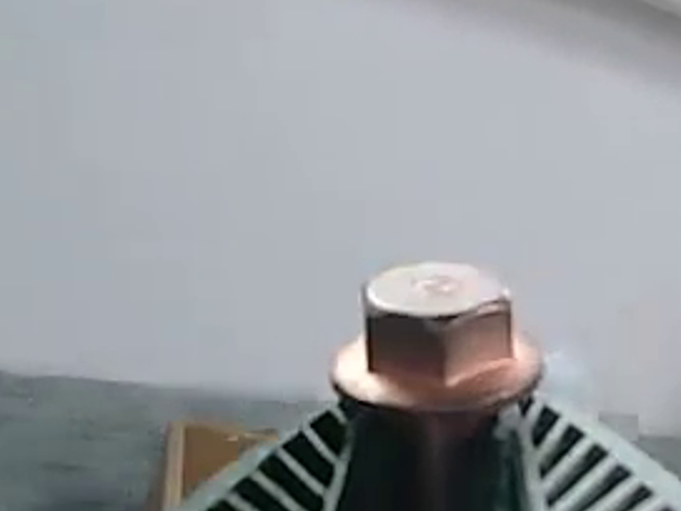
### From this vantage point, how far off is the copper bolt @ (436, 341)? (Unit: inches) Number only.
4

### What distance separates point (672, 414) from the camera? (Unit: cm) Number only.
64

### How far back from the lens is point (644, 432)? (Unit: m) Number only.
0.64

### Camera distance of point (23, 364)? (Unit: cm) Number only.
50

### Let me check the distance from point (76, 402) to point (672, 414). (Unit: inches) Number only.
13

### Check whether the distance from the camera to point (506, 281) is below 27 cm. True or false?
false

